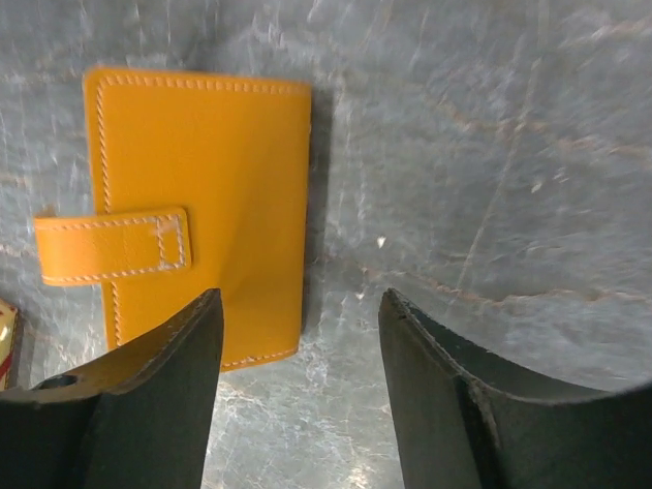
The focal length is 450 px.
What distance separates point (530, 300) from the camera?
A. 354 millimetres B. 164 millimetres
B

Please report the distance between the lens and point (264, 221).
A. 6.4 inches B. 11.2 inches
A

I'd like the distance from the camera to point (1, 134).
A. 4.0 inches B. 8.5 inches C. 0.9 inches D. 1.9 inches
B

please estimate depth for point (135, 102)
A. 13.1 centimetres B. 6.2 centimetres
A

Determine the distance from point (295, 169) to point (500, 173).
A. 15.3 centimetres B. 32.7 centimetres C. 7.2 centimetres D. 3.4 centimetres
C

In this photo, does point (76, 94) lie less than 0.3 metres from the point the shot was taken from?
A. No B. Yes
B

